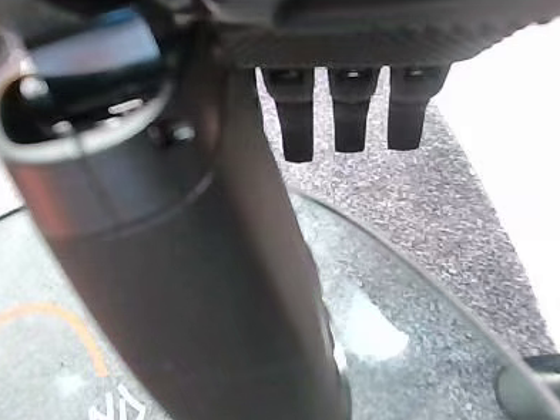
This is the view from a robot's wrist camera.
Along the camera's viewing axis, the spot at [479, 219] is 557 mm out.
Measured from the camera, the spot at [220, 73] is 60 mm away.
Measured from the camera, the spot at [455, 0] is 50 mm away.
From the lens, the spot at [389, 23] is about 56 mm away.
